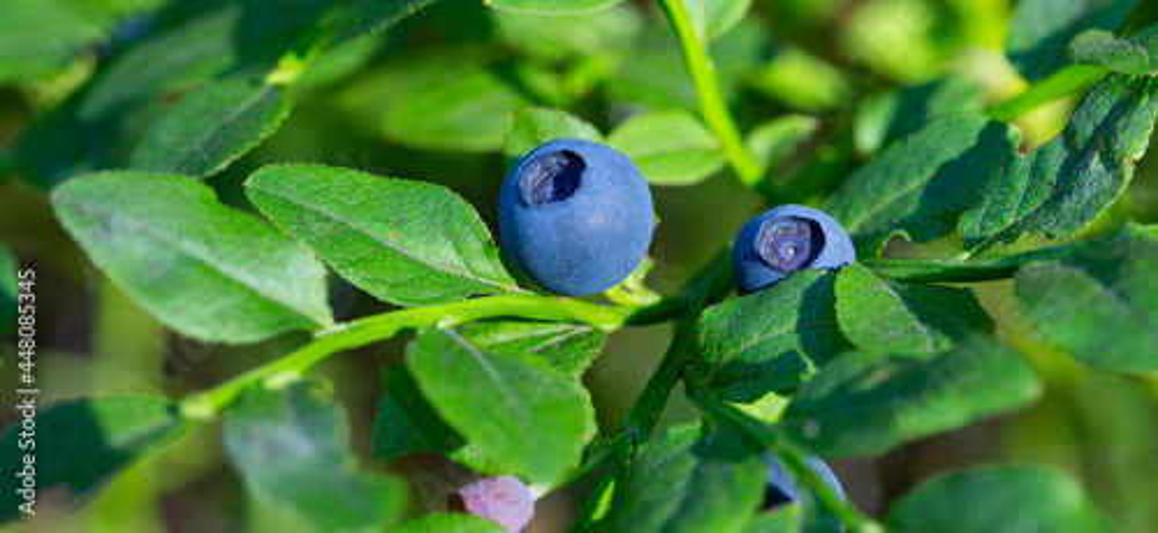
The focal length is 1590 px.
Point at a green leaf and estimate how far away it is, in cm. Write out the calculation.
Position in the image: (193, 256)
Edge pixels: (56, 191), (332, 320)
Size in pixels = √((332 − 56)² + (320 − 191)²) = 305 px
Actual size ≈ 1.5 cm
Distance from the camera = focal length × actual size ÷ size in pixels = 1590 × 1.5 ÷ 305 = 7.8 cm
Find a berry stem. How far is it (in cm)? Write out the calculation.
Position in the image: (422, 318)
Edge pixels: (181, 406), (682, 304)
Size in pixels = √((682 − 181)² + (406 − 304)²) = 511 px
Actual size ≈ 2.6 cm
Distance from the camera = focal length × actual size ÷ size in pixels = 1590 × 2.6 ÷ 511 = 8.1 cm
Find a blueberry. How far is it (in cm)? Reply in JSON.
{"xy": [575, 216], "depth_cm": 8.4}
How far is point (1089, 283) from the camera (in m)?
0.076
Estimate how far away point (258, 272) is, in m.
0.081
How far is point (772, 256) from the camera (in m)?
0.090
